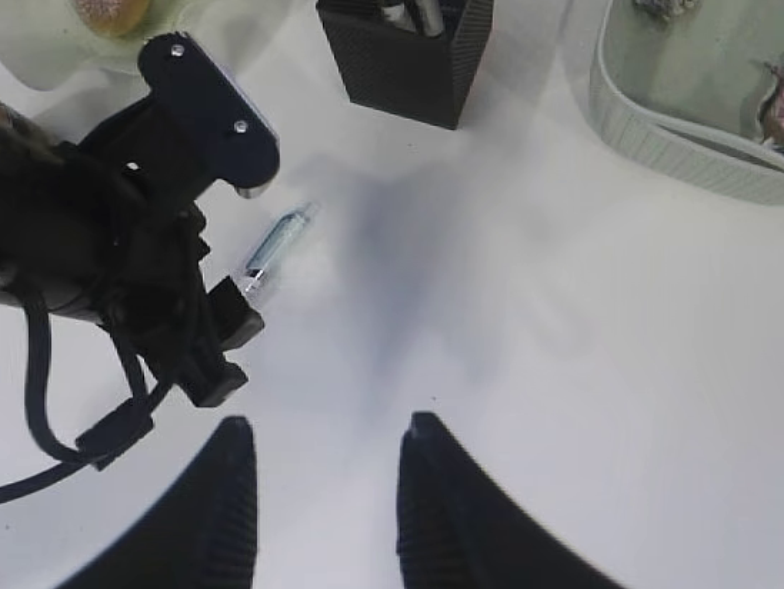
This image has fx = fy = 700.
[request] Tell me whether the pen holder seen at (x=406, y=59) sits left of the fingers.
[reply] Nope.
